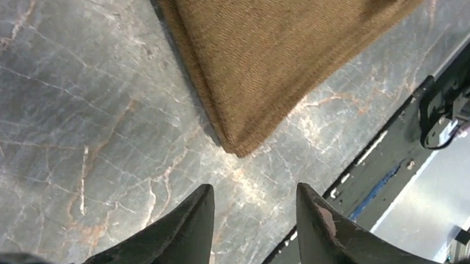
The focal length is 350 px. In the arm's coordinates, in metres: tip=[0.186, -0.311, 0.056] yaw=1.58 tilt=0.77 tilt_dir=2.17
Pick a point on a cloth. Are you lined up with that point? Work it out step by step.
Cloth: at (274, 17)
Spot straight below the gripper: (196, 150)
Error right in the image ≈ 0.047 m
Error up in the image ≈ 0.064 m
Image right, in the arm's axes = (cos(yaw), sin(yaw)) = (cos(1.58), sin(1.58)) = (-0.009, 1.000)
Image up, in the arm's axes = (-sin(yaw), cos(yaw)) = (-1.000, -0.009)
Move = error right × image right + error up × image up = 0.047 × (-0.009, 1.000) + 0.064 × (-1.000, -0.009) = (-0.064, 0.046) m
Target = tip + move = (0.186, -0.311) + (-0.064, 0.046) = (0.122, -0.265) m
Distance to move = √((-0.064)² + 0.046²) = 0.079 m
Lined up (within 0.02 m)? 0.079 ≥ 0.02, so no
